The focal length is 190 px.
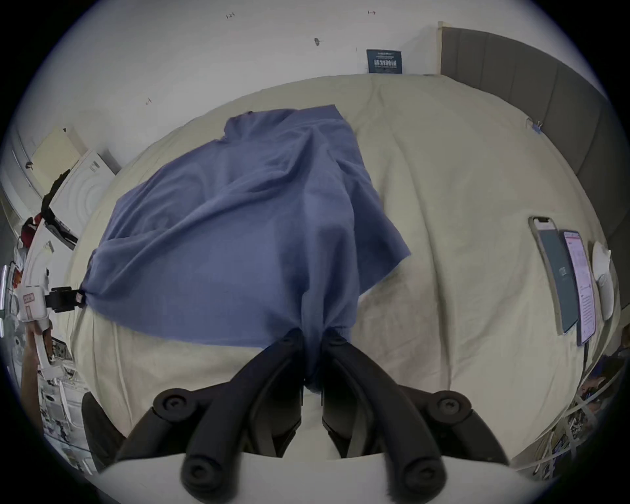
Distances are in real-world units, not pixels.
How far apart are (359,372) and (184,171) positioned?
1.216ft

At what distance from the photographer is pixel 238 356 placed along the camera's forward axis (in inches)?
5.14

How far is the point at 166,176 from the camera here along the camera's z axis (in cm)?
27.2

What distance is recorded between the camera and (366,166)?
0.614ft

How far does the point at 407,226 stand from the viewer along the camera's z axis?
14.7 centimetres

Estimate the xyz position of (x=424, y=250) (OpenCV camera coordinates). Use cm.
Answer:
(8.9, -0.2, 13.4)

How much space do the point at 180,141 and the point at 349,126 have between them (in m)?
0.546

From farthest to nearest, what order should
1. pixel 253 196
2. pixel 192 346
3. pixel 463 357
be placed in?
pixel 253 196
pixel 192 346
pixel 463 357

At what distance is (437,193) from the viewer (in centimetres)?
15.6

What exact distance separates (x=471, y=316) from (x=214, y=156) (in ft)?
1.251

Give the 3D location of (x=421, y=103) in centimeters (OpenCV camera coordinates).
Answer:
(21.7, -30.4, 25.9)

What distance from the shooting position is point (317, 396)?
0.332ft

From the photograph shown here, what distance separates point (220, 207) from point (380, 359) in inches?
8.09

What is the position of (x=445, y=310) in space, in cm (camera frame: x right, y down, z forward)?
(9.5, 4.3, 11.1)

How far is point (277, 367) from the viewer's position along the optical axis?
67 millimetres

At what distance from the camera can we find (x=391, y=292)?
0.412 feet

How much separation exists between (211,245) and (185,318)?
0.081 metres

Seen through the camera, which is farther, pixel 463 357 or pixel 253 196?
pixel 253 196

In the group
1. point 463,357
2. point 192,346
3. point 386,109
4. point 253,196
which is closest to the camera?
point 463,357

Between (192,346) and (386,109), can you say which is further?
(386,109)

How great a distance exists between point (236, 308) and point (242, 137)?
10.35 inches

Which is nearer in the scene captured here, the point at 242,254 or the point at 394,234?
the point at 394,234

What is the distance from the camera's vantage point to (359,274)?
13.7 cm
